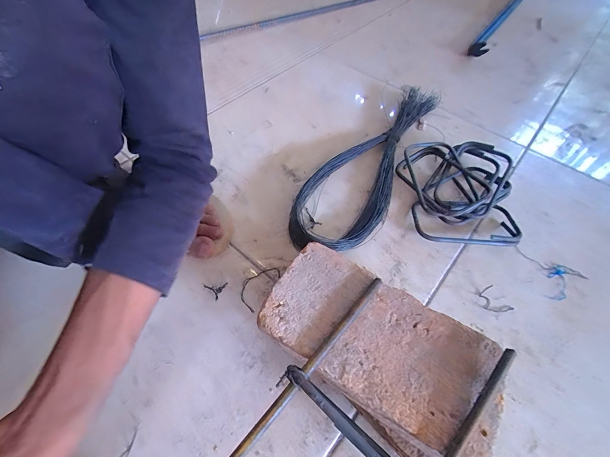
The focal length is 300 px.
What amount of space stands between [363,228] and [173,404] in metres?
0.308

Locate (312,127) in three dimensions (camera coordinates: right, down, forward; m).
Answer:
(0.015, -0.185, 0.549)

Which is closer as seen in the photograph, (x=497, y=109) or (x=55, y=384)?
(x=55, y=384)

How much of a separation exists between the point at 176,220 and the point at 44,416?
0.489 ft

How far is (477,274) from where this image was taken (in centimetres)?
40.0

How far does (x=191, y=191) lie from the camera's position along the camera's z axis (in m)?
0.262

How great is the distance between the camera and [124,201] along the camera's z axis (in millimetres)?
251

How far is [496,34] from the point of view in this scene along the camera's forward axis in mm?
776

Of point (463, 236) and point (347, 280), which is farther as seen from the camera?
point (463, 236)

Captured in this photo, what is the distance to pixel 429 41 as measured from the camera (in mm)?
739

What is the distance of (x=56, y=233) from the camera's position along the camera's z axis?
21.2 cm

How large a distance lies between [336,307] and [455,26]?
822 mm

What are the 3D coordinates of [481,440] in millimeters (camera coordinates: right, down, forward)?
(129, 155, 220)

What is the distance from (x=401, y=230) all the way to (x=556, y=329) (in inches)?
8.65

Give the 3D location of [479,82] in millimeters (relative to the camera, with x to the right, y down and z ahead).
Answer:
(365, -304, 626)

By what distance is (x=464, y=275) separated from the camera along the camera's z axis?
0.403 m

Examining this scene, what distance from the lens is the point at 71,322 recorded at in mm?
211

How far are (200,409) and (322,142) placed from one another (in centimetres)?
42.8

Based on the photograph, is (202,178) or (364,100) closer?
(202,178)

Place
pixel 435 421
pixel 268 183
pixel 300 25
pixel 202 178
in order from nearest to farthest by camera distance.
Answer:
pixel 435 421 → pixel 202 178 → pixel 268 183 → pixel 300 25

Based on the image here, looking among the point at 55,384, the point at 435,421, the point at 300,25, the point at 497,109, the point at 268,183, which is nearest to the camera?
the point at 55,384

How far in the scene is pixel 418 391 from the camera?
239 mm

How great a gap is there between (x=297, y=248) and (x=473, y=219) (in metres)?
0.263
